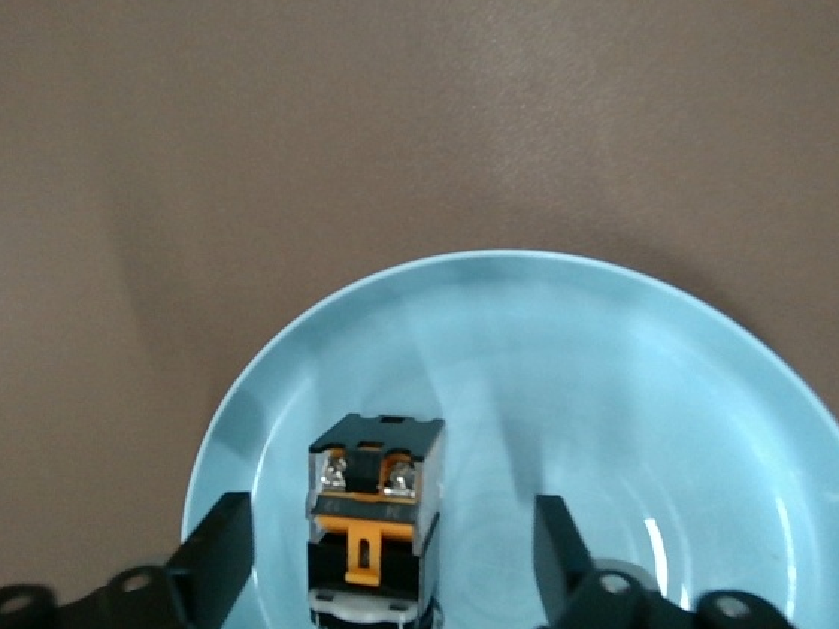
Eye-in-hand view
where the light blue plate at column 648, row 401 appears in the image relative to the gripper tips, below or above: Above.
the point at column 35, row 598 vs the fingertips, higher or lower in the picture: Lower.
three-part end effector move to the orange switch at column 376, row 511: Left 0.1 inches, up 0.7 inches, back 0.9 inches.
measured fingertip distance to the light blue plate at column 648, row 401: 3.2 inches.
